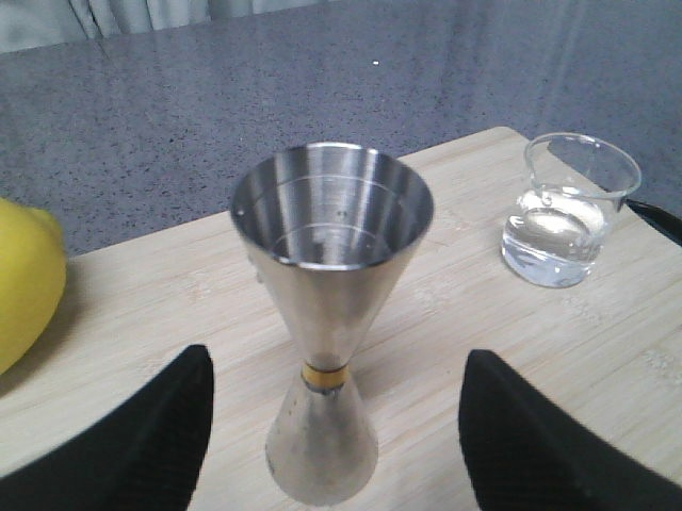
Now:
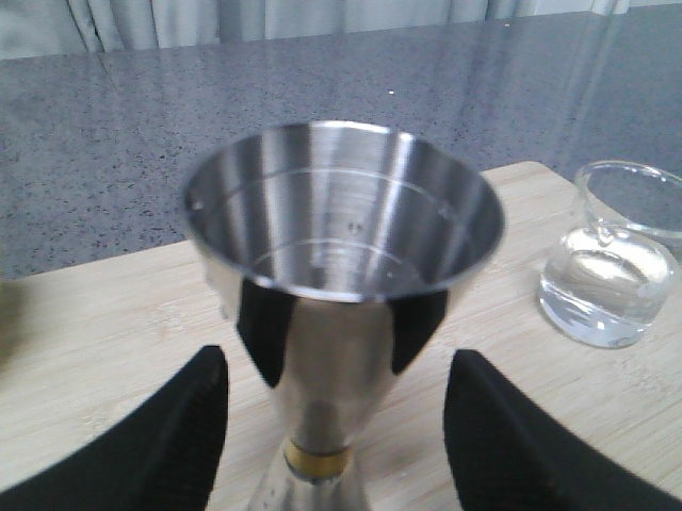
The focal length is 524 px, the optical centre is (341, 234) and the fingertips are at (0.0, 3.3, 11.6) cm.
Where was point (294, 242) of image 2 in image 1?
[300, 226]
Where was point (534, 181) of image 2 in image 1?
[503, 145]
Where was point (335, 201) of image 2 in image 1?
[327, 197]
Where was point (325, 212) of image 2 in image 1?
[321, 204]
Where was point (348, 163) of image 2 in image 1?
[335, 170]
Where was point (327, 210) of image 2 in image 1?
[322, 203]
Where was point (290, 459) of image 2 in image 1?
[306, 377]
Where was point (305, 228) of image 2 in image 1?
[307, 216]
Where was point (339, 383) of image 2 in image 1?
[337, 324]
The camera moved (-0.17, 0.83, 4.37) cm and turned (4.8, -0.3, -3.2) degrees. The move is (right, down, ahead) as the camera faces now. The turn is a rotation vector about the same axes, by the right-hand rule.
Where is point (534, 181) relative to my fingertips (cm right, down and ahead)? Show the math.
In image 1: (503, 145)
Lens distortion: small
Without the rotation = (503, 145) rotated by (-4.8, 0.3, 3.2) degrees = (508, 199)
Parallax in x = 508 - 534 = -26 px
Pixels from centre = 508 - 341 = 167 px
Depth = (focal length * move right - pixels from centre * move ahead) / parallax = (524 * (-0.17) - 167 * 4.37) / (-26) = (-89.08 - 729.79) / (-26) = -818.87 / (-26) = 31.5 cm
Right of the camera = (x - centre x) * depth / focal length = (534 - 341) * 31.5 / 524 = 11.6 cm
Down from the camera = (y - centre y) * depth / focal length = (181 - 234) * 31.5 / 524 = -3.2 cm
From the fingertips = (right, down, depth) - fingertips = (11.6, -3.2, 31.5) - (0.0, 3.3, 11.6) = (11.6, -6.5, 19.9) cm
Between the fingers? no
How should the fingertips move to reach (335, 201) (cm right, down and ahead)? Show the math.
In image 1: (327, 197)
Lens distortion: small
Without the rotation = (327, 197) rotated by (-4.8, 0.3, 3.2) degrees = (331, 240)
Parallax in y = 240 - 201 = 39 px
Pixels from centre = 240 - 234 = 6 px
Depth = (focal length * move down - pixels from centre * move ahead) / parallax = (524 * 0.83 - 6 * 4.37) / 39 = (434.92 - 26.22) / 39 = 408.7 / 39 = 10.5 cm
Right of the camera = (x - centre x) * depth / focal length = (335 - 341) * 10.5 / 524 = -0.1 cm
Down from the camera = (y - centre y) * depth / focal length = (201 - 234) * 10.5 / 524 = -0.7 cm
From the fingertips = (right, down, depth) - fingertips = (-0.1, -0.7, 10.5) - (0.0, 3.3, 11.6) = (-0.1, -4.0, -1.1) cm
Between the fingers? no
